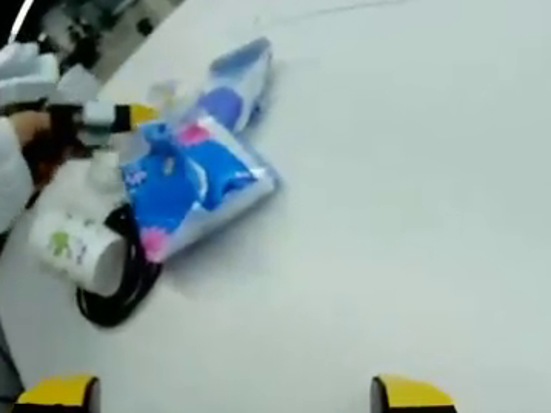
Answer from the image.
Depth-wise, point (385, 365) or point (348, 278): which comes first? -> point (385, 365)
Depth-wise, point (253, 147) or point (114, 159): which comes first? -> point (253, 147)
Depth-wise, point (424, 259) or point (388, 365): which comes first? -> point (388, 365)
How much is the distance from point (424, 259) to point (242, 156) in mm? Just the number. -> 150
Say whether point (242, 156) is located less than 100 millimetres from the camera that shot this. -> No
